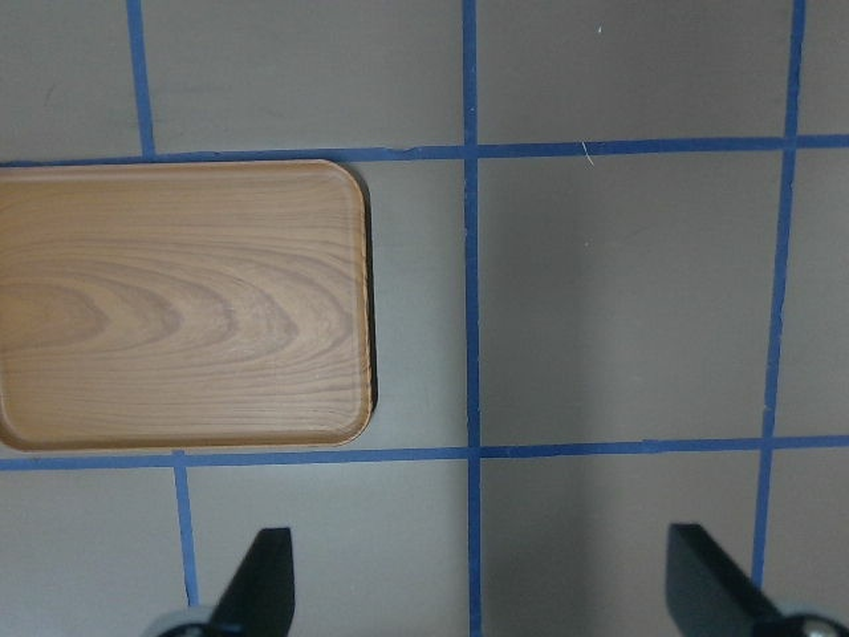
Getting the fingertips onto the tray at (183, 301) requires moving 205 mm left, 36 mm up and 324 mm forward.
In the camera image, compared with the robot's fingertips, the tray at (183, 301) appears higher.
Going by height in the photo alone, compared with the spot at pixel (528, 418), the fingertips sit lower.
